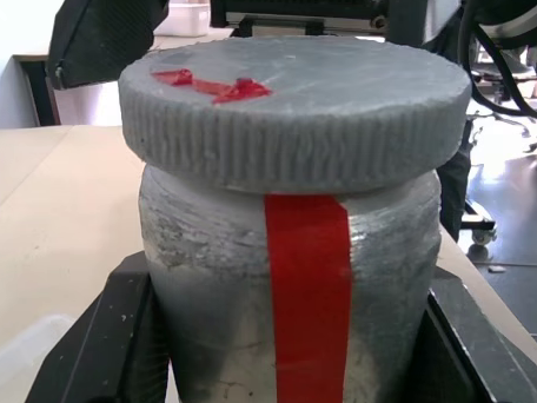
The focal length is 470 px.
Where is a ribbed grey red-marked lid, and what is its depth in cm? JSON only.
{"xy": [360, 116], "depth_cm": 5.2}
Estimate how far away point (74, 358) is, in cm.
6.3
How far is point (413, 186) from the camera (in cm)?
6.0
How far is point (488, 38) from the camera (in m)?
0.271
